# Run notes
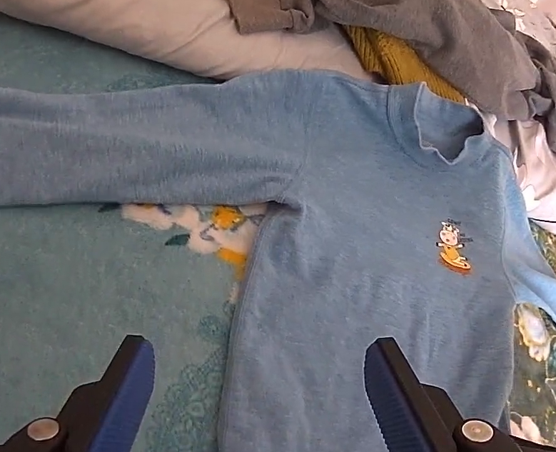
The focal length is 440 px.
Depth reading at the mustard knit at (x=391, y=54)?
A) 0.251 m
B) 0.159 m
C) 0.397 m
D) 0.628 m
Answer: C)
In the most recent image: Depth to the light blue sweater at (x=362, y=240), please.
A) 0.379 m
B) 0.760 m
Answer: A)
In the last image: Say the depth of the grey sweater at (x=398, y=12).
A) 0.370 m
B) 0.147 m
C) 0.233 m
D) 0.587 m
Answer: A)
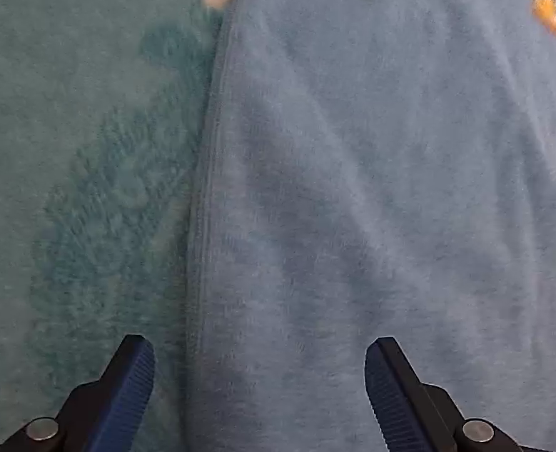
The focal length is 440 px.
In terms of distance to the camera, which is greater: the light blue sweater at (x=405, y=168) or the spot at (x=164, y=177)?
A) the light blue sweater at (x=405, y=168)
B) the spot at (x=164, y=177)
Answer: A)
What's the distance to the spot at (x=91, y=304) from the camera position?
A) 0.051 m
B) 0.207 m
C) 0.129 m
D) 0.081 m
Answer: C)
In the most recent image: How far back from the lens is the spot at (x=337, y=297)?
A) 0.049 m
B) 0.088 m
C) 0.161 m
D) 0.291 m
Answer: C)
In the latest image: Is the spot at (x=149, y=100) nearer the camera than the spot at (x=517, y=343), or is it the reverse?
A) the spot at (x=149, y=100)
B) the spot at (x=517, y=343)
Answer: A)
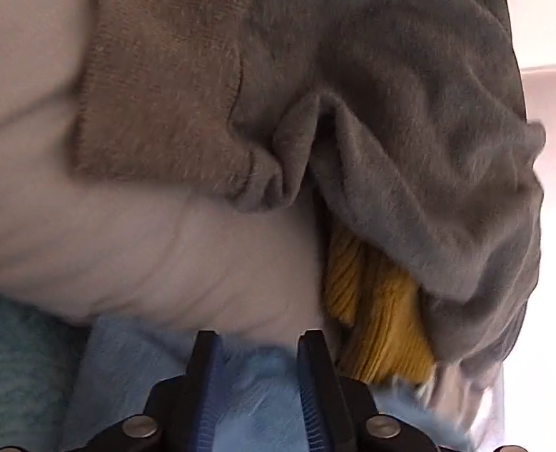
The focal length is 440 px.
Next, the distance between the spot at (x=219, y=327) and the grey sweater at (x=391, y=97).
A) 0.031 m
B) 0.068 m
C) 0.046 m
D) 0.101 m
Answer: D)
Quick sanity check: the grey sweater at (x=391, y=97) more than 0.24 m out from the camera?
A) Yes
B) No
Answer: B)
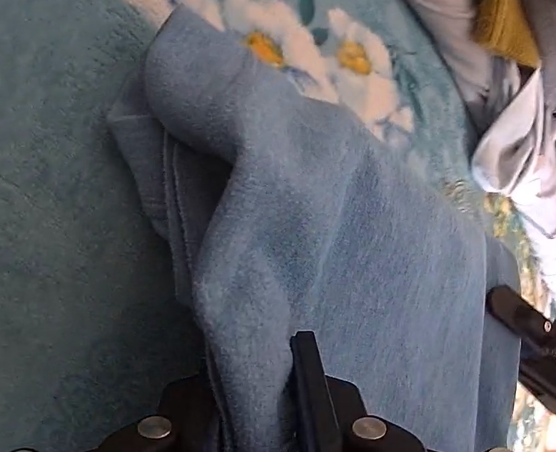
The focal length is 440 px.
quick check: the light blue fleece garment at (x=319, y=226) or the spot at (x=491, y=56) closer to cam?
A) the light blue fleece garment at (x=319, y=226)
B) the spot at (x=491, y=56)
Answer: A)
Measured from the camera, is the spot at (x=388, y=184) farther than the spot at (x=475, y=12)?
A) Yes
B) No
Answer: B)
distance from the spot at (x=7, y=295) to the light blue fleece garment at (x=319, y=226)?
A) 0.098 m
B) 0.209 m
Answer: A)
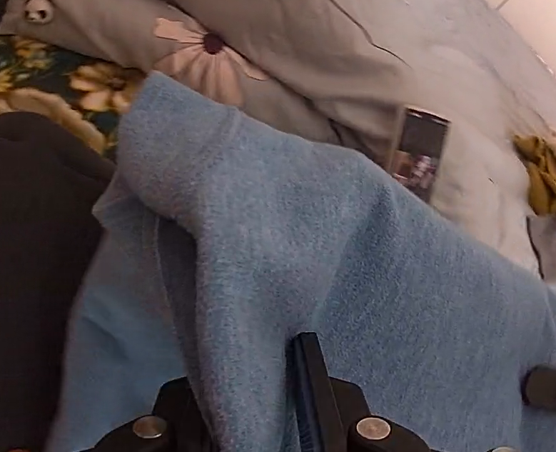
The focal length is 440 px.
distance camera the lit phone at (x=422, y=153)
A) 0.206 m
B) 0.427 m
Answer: B)
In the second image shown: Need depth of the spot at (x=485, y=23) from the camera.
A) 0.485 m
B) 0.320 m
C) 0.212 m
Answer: C)
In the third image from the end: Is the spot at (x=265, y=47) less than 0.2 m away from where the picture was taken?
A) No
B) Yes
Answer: B)
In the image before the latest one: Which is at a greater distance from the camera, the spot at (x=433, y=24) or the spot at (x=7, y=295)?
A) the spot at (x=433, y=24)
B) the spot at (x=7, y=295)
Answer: A)
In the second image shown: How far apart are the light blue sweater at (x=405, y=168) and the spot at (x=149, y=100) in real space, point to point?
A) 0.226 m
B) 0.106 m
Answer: B)
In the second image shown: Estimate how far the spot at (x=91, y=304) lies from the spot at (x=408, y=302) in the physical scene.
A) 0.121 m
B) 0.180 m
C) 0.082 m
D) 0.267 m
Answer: A)
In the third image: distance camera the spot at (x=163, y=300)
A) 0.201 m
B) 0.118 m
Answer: B)
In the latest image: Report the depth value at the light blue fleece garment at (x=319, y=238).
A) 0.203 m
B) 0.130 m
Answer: B)
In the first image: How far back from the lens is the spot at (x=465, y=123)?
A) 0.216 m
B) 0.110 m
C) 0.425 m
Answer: C)
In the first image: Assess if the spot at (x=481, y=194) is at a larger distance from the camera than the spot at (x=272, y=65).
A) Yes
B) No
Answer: A)
